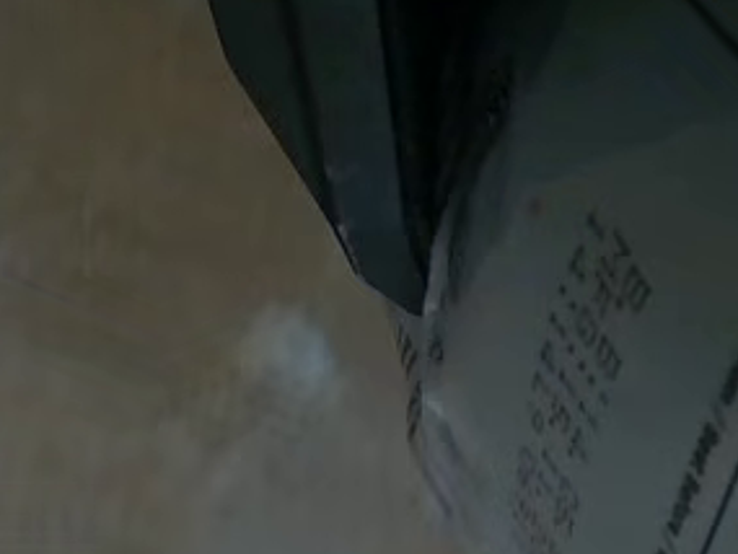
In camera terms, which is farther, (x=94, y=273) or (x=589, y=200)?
(x=94, y=273)

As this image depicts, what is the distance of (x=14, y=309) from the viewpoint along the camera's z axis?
188mm

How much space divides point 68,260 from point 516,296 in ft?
0.42

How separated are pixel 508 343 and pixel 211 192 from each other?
0.12 metres

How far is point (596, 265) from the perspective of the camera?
0.07 metres

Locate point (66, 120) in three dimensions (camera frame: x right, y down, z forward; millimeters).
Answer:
(-45, -23, 165)

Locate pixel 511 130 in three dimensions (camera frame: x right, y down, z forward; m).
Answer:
(0.010, -0.010, 0.071)

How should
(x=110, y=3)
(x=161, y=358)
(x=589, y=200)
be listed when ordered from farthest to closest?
(x=161, y=358), (x=110, y=3), (x=589, y=200)

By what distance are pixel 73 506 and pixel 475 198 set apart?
0.19m

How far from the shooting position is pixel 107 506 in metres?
0.24

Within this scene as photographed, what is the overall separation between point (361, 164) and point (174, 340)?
137 mm

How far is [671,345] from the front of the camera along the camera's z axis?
0.205ft

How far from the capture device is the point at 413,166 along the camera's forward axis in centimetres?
7.9

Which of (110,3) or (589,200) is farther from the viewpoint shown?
(110,3)

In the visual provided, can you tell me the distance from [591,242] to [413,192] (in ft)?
0.06

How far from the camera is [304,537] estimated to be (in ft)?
0.93

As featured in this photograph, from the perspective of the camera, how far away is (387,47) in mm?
71

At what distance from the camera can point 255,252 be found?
0.651 feet

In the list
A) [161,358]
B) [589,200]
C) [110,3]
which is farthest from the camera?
[161,358]

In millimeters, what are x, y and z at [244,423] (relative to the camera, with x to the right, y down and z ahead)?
(-28, 33, 235)

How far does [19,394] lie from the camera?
204mm
